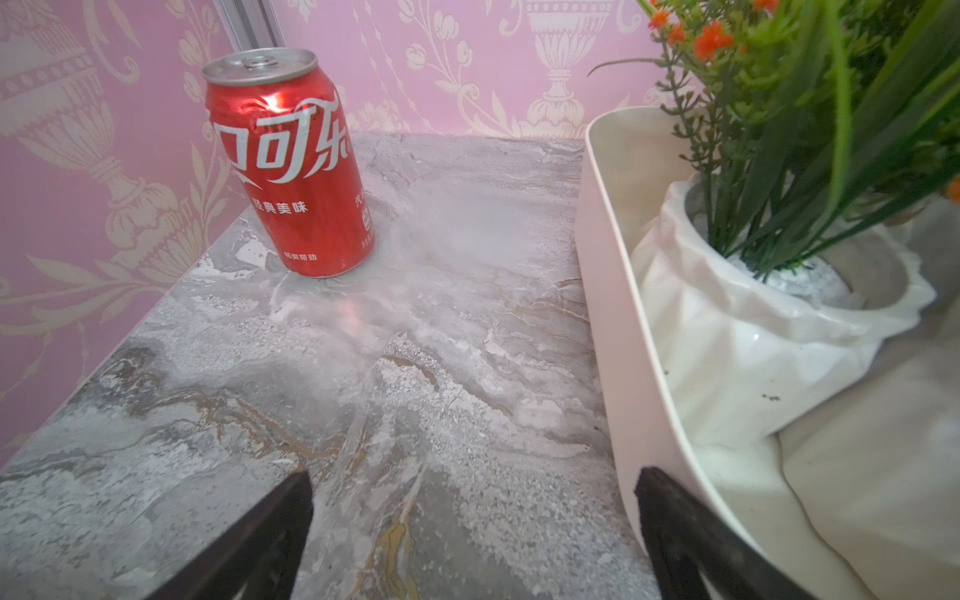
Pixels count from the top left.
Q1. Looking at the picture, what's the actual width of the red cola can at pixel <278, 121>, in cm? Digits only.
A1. 6.0

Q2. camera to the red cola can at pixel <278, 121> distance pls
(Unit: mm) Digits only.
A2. 158

